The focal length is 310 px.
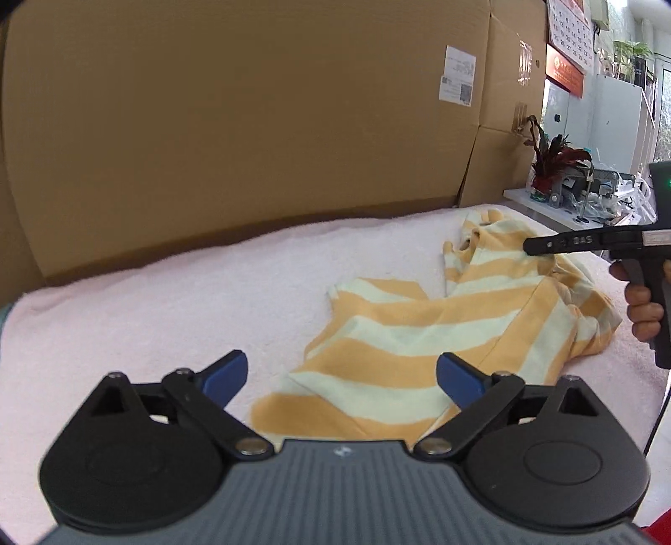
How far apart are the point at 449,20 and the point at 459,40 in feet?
0.130

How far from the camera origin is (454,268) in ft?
1.057

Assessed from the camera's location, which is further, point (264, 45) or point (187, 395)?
point (264, 45)

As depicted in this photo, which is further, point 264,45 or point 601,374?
point 264,45

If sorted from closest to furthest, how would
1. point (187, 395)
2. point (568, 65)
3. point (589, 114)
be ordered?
point (187, 395) → point (568, 65) → point (589, 114)

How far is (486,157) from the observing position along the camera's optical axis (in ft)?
1.775

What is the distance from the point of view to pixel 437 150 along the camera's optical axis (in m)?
0.464

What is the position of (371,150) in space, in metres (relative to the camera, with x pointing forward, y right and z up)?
(0.406, 0.036, 0.176)

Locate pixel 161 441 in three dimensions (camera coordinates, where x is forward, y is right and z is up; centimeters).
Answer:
(5.5, -4.2, -3.7)

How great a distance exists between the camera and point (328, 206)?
42.7cm

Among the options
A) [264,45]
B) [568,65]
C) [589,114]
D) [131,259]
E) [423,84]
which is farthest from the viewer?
[589,114]

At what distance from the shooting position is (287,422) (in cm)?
17.1

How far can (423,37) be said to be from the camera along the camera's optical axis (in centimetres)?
33.3

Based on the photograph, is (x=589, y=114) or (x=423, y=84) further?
(x=589, y=114)

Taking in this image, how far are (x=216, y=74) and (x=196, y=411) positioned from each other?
0.324 metres

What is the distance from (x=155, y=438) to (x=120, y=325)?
244 mm

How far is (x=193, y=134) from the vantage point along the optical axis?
0.281 metres

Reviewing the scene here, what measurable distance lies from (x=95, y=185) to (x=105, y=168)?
0.023 metres

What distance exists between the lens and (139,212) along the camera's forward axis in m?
0.295

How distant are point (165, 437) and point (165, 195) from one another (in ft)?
1.056

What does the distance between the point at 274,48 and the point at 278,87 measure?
0.048 meters

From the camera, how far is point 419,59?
353 mm

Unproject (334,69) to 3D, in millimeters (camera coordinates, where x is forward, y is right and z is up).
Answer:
(313, -14, 249)
